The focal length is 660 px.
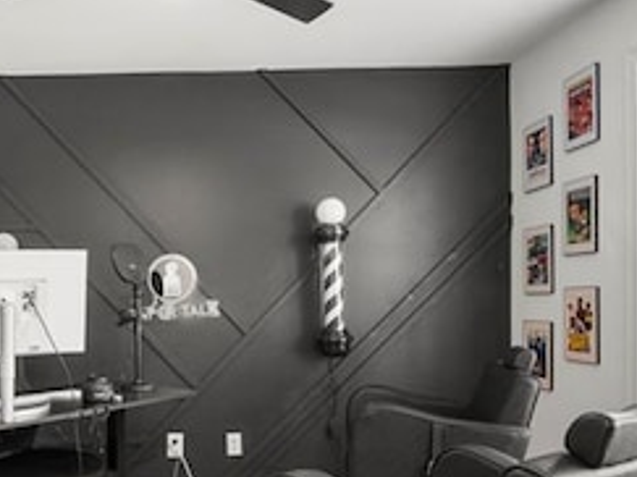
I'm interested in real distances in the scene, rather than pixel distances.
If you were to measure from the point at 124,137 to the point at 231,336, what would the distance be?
4.30ft

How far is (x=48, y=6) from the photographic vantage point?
2.81m

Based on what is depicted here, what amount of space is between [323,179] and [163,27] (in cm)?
127

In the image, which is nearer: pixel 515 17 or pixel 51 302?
pixel 51 302

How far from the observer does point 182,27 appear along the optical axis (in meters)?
3.17

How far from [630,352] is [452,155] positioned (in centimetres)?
148

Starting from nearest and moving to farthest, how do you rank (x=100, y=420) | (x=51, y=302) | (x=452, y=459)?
(x=452, y=459) < (x=51, y=302) < (x=100, y=420)

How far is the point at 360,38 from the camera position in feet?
11.6

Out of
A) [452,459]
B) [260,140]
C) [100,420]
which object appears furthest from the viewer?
[260,140]

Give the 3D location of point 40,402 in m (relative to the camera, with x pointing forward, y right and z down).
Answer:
(2.35, -1.09, 0.64)

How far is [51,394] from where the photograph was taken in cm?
255

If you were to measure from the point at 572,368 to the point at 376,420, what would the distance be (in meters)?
1.01

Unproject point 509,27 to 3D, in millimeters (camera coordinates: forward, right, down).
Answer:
(3528, 851, -998)

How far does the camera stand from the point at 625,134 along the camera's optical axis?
3133 mm

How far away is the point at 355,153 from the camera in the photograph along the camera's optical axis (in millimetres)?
3955

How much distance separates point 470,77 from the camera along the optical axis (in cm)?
409

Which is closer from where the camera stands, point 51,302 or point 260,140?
point 51,302

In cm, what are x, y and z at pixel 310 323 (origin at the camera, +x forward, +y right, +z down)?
(383, -9, 50)

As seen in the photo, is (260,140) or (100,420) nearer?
(100,420)

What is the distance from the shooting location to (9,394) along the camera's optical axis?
2.11 meters

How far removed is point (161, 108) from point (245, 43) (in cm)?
66

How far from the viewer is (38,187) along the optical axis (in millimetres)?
3585

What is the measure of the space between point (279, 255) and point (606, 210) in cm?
160
